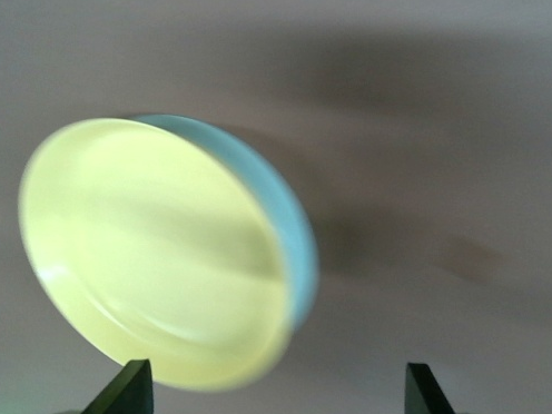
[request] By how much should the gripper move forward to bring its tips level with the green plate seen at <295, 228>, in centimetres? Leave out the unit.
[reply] 9.3
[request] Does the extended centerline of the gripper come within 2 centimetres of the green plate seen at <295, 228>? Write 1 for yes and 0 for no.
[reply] 0
